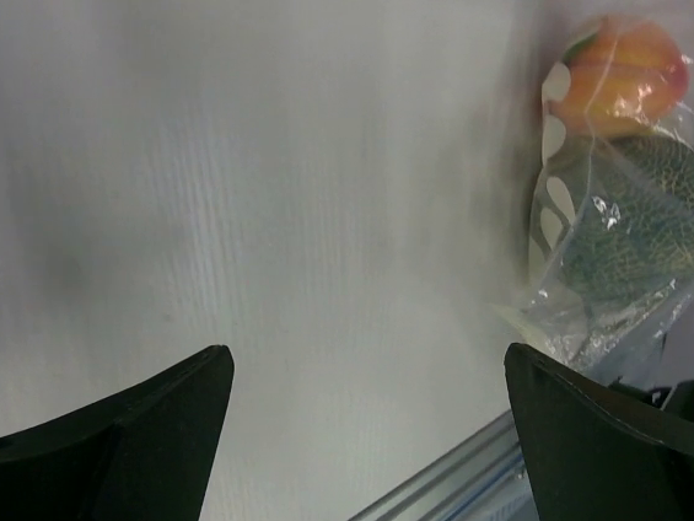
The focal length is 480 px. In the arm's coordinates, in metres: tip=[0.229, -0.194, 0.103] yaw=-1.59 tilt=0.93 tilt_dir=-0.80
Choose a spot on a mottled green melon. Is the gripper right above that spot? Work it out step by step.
Mottled green melon: at (647, 230)
Going straight down, the gripper lands at: (235, 302)
Error right in the picture: about 0.248 m
Error up in the picture: about 0.015 m
Picture right, in the arm's axes = (cos(yaw), sin(yaw)) = (cos(-1.59), sin(-1.59)) = (-0.019, -1.000)
Picture up, in the arm's axes = (-sin(yaw), cos(yaw)) = (1.000, -0.019)
Move = error right * picture right + error up * picture up = 0.248 * (-0.019, -1.000) + 0.015 * (1.000, -0.019) = (0.010, -0.248) m
Target = tip + move = (0.229, -0.194) + (0.010, -0.248) = (0.239, -0.442) m
Distance to move = sqrt(0.010^2 + (-0.248)^2) = 0.248 m
Lined up (within 0.02 m)? 0.248 >= 0.02, so no
